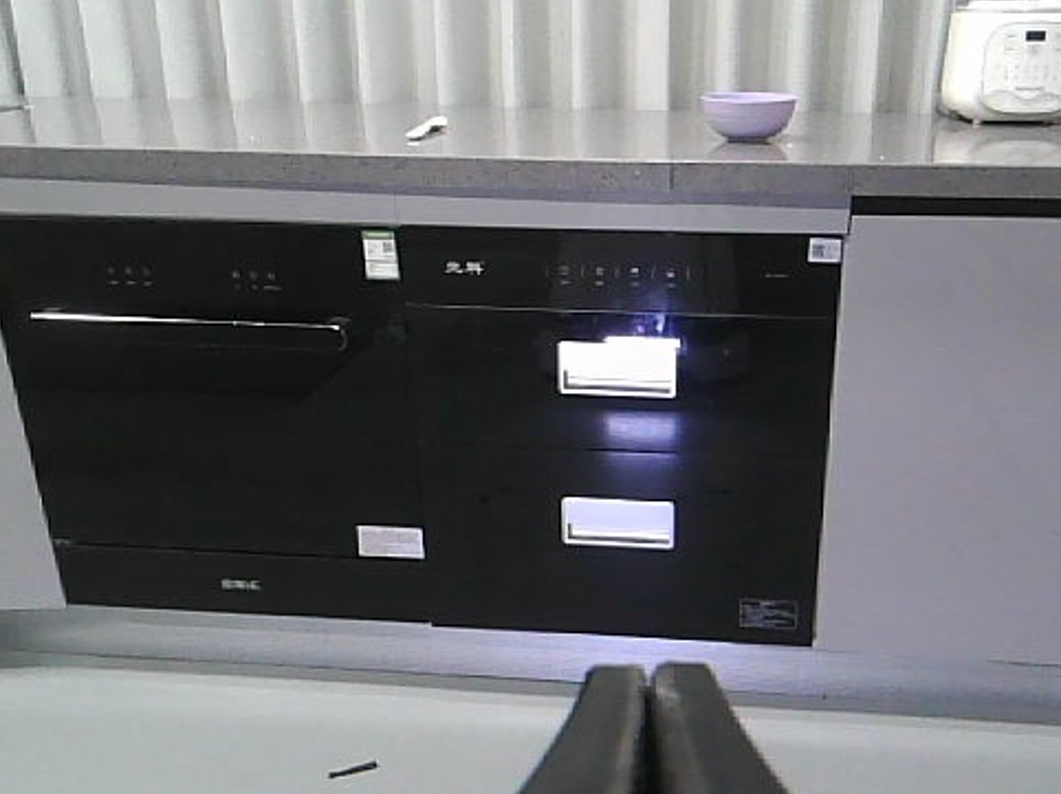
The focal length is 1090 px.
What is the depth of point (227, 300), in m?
1.515
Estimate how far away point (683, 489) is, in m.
1.565
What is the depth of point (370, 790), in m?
1.519
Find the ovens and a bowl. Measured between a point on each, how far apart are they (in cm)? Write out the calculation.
Ovens: at (190, 418), depth: about 159.2 cm
Bowl: at (751, 115), depth: about 148.2 cm
Gap in the image plane: about 89.8 cm
Depth gap = 159.2 - 148.2 = 11.0 cm
Straight-line distance = sqrt(gap in the image plane^2 + depth gap^2) = sqrt(89.8^2 + 11.0^2) = 90.5 cm
